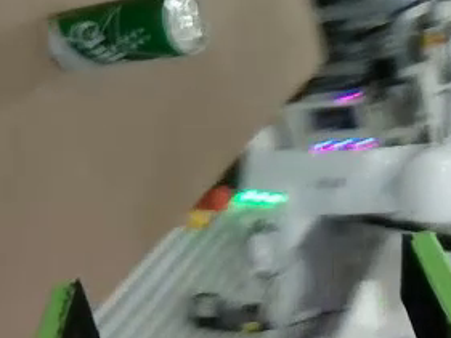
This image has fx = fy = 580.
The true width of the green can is 5.0 cm.
